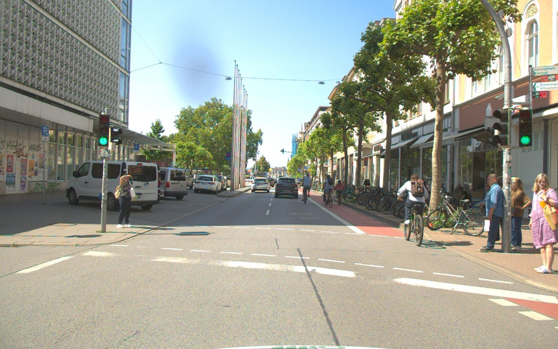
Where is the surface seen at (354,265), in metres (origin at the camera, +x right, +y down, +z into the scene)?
(1.27, 1.61, 8.47)

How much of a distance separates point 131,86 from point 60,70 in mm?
12461

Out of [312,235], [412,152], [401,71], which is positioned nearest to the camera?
[312,235]

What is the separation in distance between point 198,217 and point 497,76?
15.7 metres

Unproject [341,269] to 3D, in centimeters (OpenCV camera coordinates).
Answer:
(96, 154, 779)

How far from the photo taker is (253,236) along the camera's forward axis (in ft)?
40.5

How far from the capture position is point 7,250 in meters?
9.81

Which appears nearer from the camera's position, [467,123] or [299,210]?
[299,210]

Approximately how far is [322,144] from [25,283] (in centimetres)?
4345

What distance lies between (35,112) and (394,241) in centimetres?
1731

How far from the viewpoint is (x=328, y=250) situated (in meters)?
10.0

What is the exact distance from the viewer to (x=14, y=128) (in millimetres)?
24324

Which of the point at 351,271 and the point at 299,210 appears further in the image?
the point at 299,210

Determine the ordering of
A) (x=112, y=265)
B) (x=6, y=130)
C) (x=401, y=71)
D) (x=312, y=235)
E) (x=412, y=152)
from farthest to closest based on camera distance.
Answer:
(x=412, y=152) → (x=6, y=130) → (x=401, y=71) → (x=312, y=235) → (x=112, y=265)

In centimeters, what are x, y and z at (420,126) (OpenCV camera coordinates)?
(969, -308, 3333)

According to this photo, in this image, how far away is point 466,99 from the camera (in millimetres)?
26166

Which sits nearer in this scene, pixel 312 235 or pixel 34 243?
pixel 34 243

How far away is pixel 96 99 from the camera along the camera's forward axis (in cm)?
3257

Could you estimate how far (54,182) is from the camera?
94.5 feet

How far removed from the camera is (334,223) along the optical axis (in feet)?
53.9

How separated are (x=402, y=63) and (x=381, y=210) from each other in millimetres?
6223

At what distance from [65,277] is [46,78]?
2179 cm

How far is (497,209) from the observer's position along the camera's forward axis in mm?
10898
